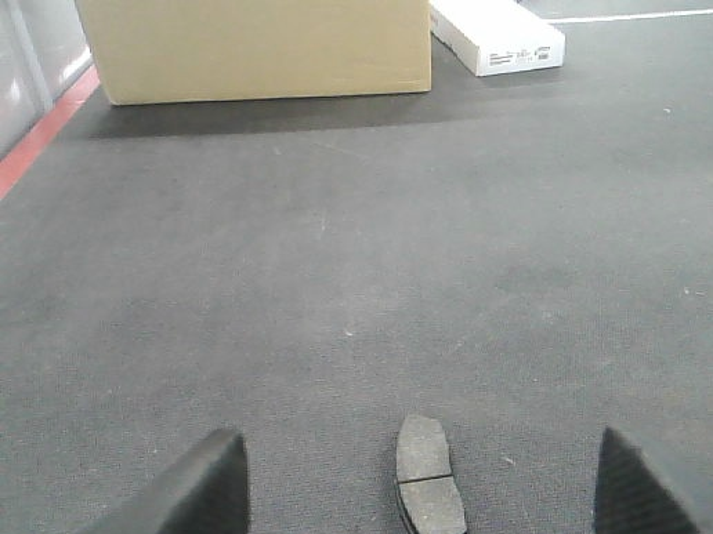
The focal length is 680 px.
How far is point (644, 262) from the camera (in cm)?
59.6
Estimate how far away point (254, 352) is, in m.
0.512
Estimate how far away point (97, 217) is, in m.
0.693
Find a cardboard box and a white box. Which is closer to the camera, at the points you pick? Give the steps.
Cardboard box: pixel (160, 51), depth: about 91.1 cm
White box: pixel (492, 35), depth: about 102.8 cm
Compare the depths: 91.1 < 102.8
Closer to the camera: cardboard box
